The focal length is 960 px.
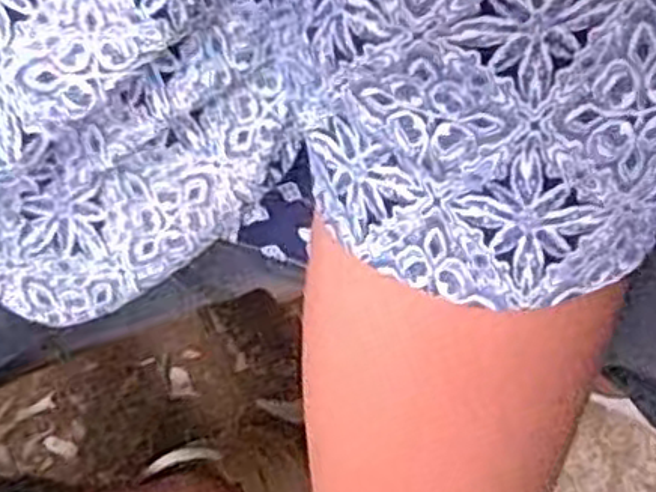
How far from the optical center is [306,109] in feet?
0.809

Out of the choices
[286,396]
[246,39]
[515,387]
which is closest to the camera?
[515,387]

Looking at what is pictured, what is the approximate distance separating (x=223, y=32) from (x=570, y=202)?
0.112m

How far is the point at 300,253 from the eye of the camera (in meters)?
0.332

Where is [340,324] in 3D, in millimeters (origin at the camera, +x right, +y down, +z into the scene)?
(5, 22, 272)

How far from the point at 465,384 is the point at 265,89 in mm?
107

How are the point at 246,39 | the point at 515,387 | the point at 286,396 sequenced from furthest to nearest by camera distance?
the point at 286,396, the point at 246,39, the point at 515,387

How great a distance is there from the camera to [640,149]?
20.2 cm

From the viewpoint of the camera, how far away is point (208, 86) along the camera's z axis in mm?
277

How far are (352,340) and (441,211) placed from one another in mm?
57

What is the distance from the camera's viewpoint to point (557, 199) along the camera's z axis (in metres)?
0.209

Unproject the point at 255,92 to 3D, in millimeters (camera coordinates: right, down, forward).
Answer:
(-20, -45, 292)

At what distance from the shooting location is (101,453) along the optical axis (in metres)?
0.651

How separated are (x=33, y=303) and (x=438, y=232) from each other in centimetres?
14.7

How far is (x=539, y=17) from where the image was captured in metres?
0.185

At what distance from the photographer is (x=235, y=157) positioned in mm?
299

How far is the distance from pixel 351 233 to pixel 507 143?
2.22 inches

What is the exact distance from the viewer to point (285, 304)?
0.642 metres

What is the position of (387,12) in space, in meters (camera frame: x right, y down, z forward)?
(0.013, -0.046, 0.192)

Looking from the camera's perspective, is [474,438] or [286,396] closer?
[474,438]

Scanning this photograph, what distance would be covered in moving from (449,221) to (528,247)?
0.020 metres
